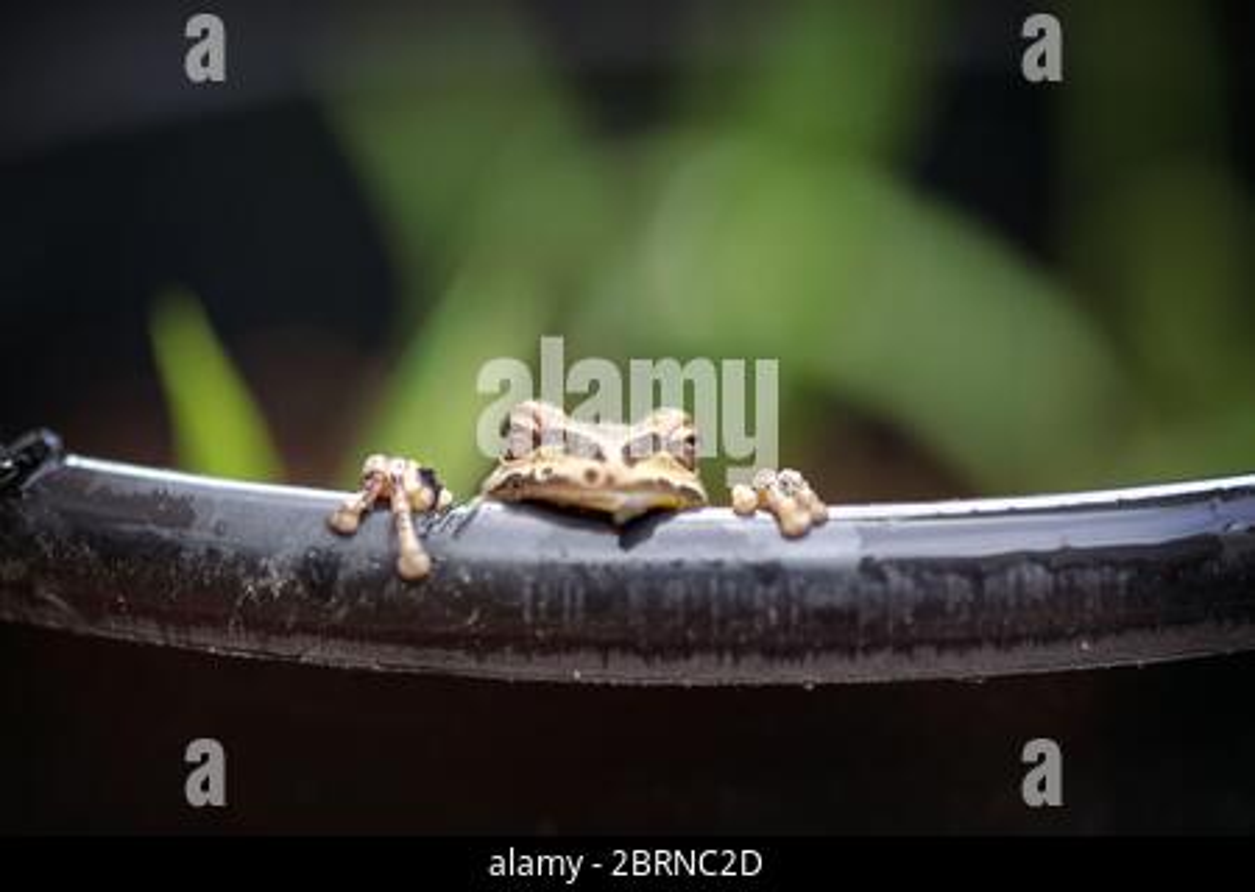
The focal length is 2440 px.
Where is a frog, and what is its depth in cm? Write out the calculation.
Position in the image: (581, 478)
Edges: (330, 517), (804, 478)
Span in the image = sqrt((804 - 330)^2 + (517 - 478)^2) = 476 px
Physical span: about 3.0 cm
Distance from the camera = focal length * physical span / span in the image = 2440 * 3.0 / 476 = 15.4 cm
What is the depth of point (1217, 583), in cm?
12.6
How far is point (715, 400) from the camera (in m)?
0.202
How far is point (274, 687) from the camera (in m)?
0.131
